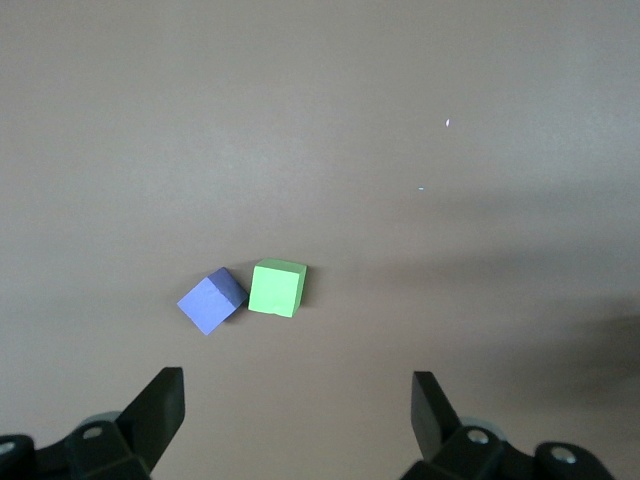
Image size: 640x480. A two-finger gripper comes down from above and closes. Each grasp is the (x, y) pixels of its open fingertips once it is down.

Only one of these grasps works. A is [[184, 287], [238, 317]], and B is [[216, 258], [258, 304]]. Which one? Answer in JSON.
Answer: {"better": "A", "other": "slips"}

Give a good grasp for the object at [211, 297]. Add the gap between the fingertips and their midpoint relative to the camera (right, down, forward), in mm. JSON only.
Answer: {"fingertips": [[195, 281], [236, 314]], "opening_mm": 74, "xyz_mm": [-151, 76, 546]}

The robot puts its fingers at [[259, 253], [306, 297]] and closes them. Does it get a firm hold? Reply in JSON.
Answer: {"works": true}

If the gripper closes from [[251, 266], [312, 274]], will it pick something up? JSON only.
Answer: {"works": true}

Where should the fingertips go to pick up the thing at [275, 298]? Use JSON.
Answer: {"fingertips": [[250, 279], [307, 291]]}

